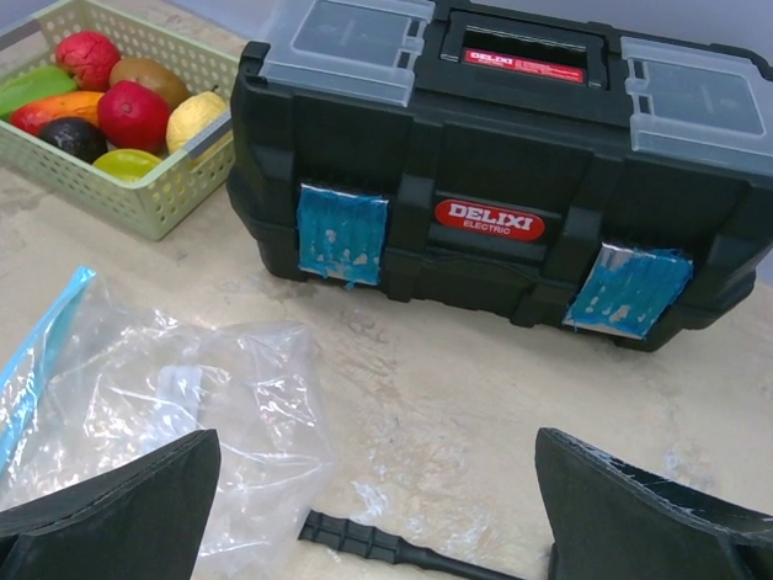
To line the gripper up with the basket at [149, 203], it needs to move 207 millimeters left.
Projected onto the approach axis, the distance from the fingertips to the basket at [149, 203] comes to 338 millimeters.
